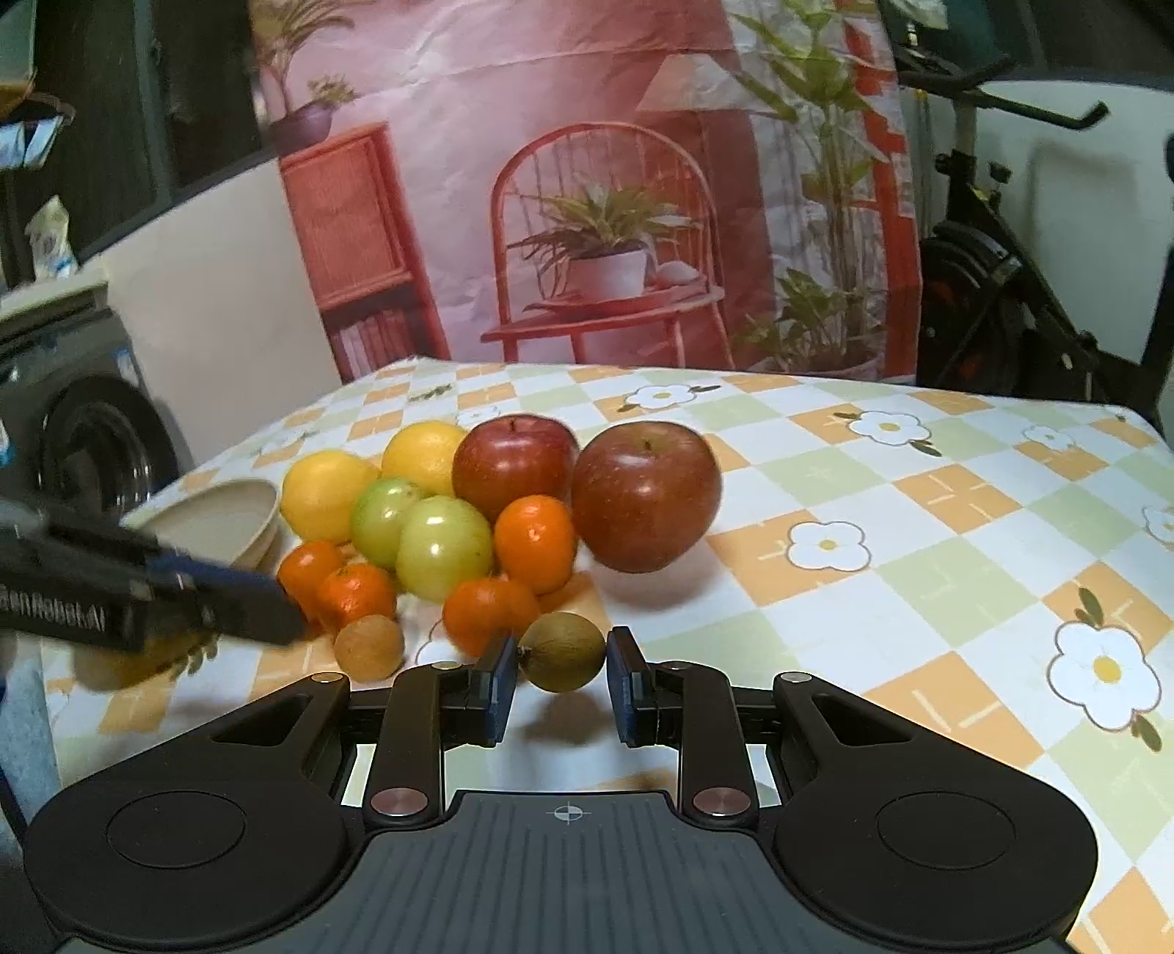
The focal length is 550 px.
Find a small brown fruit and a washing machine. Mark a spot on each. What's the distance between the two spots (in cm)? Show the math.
Small brown fruit: pixel (560, 652), depth ≈ 14.1 cm
Washing machine: pixel (96, 439), depth ≈ 96.2 cm
Offset across the image ≈ 115.3 cm
Depth offset = 96.2 - 14.1 = 82.1 cm
Distance = √(offset across the image² + depth offset²) = √(115.3² + 82.1²) = 141.5 cm
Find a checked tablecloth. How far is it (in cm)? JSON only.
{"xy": [916, 514], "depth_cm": 22.7}
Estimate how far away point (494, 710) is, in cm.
10.1
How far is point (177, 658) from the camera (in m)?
0.241
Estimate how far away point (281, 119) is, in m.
0.678
